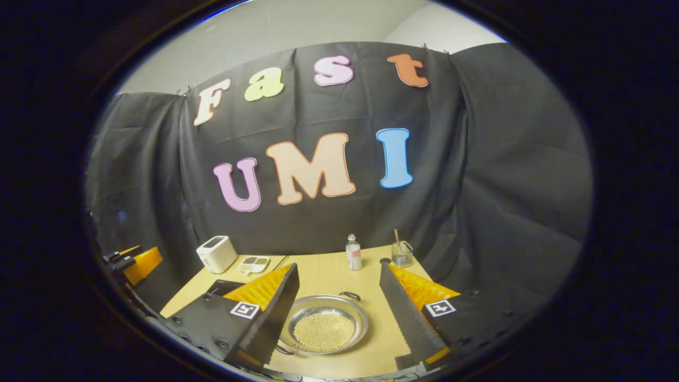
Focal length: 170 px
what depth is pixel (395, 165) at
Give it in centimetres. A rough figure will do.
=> about 74 cm
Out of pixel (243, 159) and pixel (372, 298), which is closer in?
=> pixel (372, 298)
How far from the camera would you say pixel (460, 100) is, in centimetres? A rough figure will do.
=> about 64 cm
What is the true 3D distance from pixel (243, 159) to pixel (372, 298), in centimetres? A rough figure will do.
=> about 88 cm
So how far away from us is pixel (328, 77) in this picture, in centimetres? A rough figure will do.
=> about 62 cm
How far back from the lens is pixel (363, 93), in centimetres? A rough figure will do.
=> about 65 cm
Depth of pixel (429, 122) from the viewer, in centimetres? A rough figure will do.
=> about 70 cm
